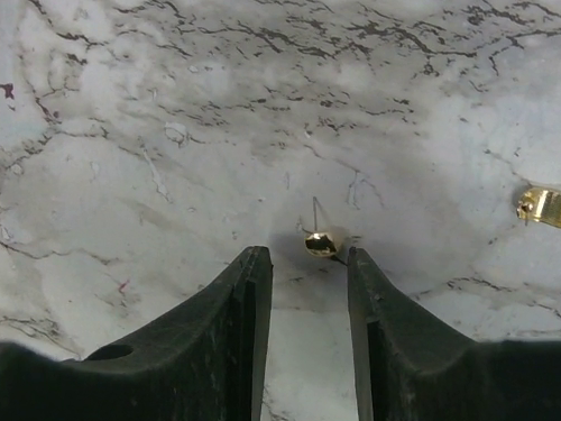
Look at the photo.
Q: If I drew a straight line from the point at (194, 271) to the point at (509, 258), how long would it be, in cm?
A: 10.5 centimetres.
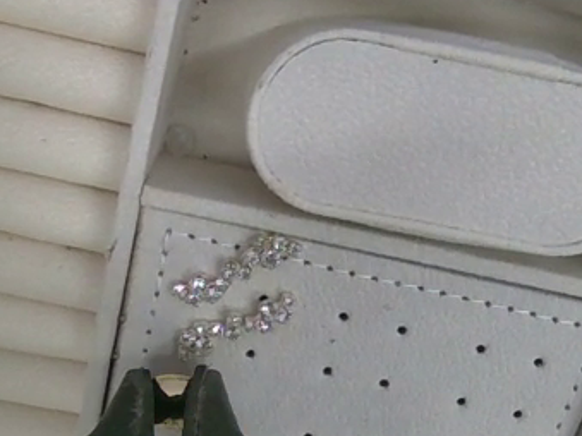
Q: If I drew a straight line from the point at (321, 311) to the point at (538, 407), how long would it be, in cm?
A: 4.9 centimetres.
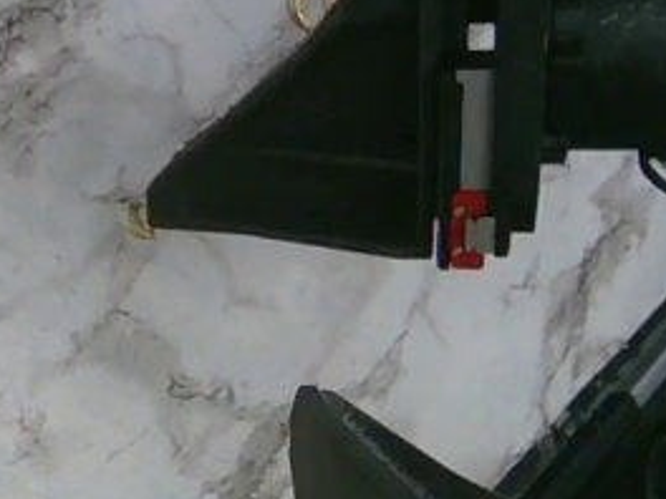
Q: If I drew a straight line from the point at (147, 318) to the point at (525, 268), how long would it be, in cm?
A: 20.9 centimetres.
